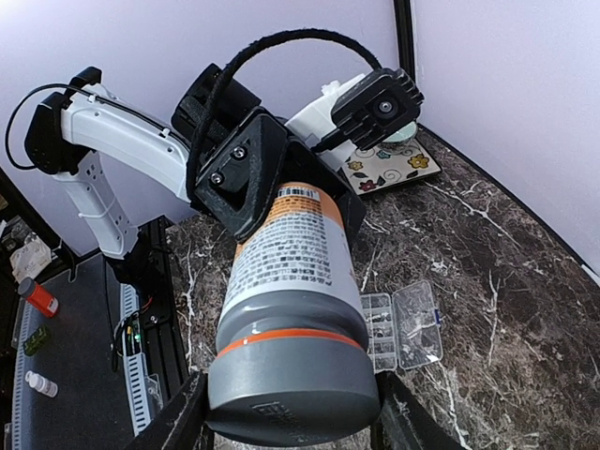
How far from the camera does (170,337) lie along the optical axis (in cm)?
53.0

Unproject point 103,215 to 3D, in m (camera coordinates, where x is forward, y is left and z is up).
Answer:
(0.426, 0.281, 0.016)

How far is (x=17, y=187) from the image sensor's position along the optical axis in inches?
21.88

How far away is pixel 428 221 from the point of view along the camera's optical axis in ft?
1.897

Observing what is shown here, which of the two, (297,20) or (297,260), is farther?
(297,20)

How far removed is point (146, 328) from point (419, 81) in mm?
866

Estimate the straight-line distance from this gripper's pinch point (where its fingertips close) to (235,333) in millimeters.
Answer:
26

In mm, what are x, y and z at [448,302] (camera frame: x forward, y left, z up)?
(462, -251, -122)

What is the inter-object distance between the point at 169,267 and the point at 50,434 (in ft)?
1.486

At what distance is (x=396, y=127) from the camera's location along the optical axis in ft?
0.605

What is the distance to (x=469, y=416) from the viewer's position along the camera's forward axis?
338mm

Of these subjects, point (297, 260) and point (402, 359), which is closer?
point (297, 260)

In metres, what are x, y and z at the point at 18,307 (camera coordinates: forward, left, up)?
(0.672, 0.785, -0.234)

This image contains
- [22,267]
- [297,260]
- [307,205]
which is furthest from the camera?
[22,267]

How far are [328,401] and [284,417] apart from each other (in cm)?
1.4

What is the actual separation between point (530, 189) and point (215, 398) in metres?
0.696

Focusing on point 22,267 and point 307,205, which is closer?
point 307,205

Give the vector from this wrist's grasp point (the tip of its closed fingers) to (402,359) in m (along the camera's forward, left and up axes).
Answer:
(0.329, -0.162, -0.143)

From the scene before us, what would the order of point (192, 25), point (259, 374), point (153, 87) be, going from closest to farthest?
1. point (259, 374)
2. point (192, 25)
3. point (153, 87)

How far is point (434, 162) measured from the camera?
2.171 feet

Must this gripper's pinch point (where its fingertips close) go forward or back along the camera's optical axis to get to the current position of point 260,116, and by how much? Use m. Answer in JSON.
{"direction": "forward", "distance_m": 0.083}

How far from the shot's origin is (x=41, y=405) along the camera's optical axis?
0.460 metres

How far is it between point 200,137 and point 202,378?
13.3 centimetres

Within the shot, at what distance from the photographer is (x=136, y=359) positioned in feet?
1.665

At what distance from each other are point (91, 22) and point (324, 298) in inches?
25.70

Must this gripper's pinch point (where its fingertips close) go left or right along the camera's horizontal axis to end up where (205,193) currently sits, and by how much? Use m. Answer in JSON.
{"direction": "left", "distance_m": 0.051}

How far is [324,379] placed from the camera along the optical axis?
0.072 m
